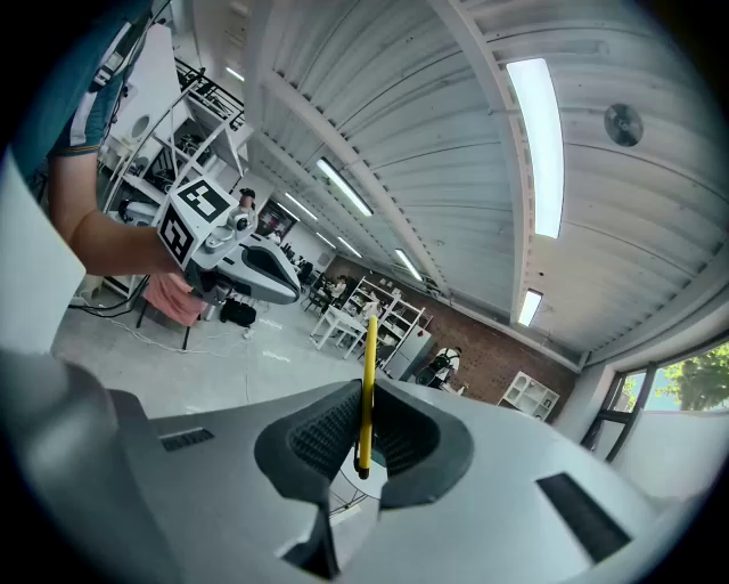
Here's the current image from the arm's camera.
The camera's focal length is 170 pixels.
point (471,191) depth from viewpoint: 209 cm
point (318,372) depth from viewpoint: 289 cm
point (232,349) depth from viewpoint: 199 cm
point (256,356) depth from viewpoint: 224 cm
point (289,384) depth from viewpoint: 219 cm
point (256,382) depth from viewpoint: 182 cm
